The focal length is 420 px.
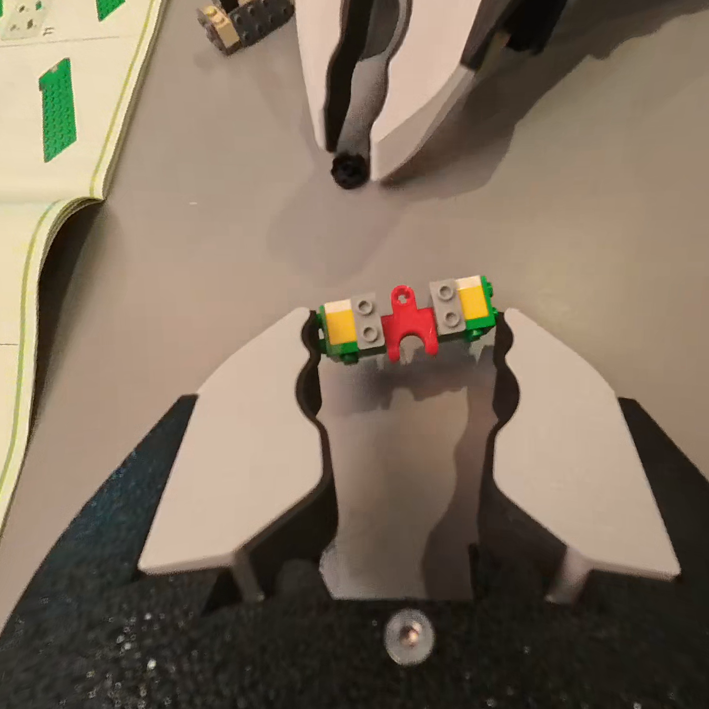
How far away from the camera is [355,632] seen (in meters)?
0.051

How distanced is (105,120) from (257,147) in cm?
8.4

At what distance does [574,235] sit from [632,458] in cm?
11.3

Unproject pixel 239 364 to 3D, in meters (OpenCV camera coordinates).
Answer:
(-0.026, 0.002, 0.105)

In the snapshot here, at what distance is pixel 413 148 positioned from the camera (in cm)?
16.0

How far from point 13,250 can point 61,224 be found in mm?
20

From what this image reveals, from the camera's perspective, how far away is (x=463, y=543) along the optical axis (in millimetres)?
138

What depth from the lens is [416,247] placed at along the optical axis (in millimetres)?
171

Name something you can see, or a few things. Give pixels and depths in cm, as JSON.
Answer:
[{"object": "open instruction booklet", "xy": [9, 66], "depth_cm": 25.6}]

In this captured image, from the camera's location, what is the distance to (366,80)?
0.201m

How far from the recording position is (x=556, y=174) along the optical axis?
6.47 inches

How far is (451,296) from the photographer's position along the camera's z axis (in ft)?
0.401

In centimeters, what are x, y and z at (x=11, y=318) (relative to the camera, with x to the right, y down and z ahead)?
(-13.6, -1.5, 19.0)

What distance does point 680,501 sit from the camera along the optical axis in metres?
0.064

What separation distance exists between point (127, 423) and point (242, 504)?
12.7cm
